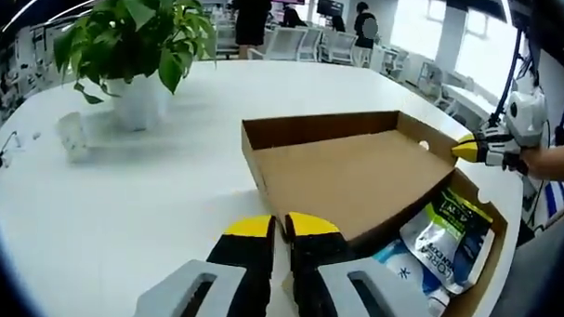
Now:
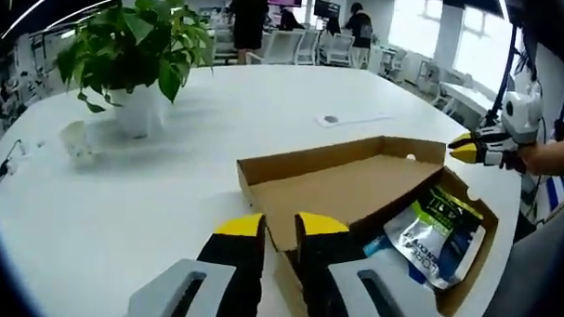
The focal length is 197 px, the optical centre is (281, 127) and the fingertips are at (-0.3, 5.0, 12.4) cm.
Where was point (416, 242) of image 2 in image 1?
[431, 246]
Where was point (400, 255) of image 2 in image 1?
[416, 259]
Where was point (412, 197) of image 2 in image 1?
[426, 200]
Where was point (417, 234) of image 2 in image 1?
[431, 238]
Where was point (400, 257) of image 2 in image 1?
[416, 262]
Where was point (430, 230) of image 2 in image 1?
[443, 233]
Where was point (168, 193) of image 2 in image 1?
[169, 191]
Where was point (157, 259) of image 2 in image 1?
[157, 263]
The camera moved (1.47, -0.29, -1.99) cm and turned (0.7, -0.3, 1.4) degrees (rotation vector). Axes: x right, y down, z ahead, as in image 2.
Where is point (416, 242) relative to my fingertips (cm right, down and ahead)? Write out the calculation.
Same point in image 1: (431, 246)
Lens distortion: too large to triangulate
Depth: about 15.7 cm
Right of the camera: about 15.5 cm
Down from the camera: about 13.2 cm
From the fingertips = (right, down, depth) - fingertips = (15.5, 13.2, 15.7) - (-0.3, 5.0, 12.4) = (15.8, 8.2, 3.3) cm
Between the fingers? no
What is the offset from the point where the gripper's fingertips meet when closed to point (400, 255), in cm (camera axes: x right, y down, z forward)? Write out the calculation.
Same point in image 1: (416, 259)
Lens distortion: too large to triangulate
Depth: about 16.4 cm
Right of the camera: about 14.1 cm
Down from the camera: about 15.1 cm
From the fingertips = (right, down, depth) - fingertips = (14.1, 15.1, 16.4) - (-0.3, 5.0, 12.4) = (14.4, 10.1, 4.0) cm
Between the fingers? no
